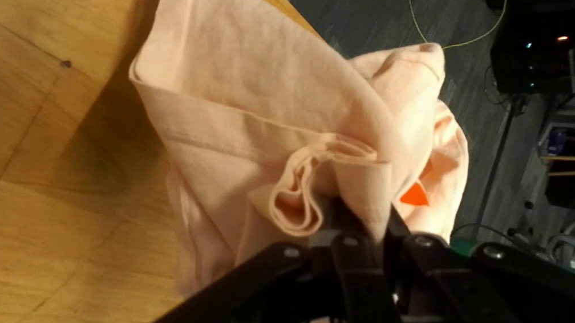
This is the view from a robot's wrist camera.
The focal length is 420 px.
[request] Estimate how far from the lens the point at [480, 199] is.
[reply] Roughly 293 cm from the viewpoint.
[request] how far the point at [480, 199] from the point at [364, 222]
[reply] Close to 310 cm.
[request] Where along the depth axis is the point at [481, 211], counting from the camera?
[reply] That's 300 cm.
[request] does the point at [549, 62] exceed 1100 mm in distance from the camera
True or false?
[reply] true
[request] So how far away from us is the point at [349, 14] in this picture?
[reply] Somewhere near 175 cm.
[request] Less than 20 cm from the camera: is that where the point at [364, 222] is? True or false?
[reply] true
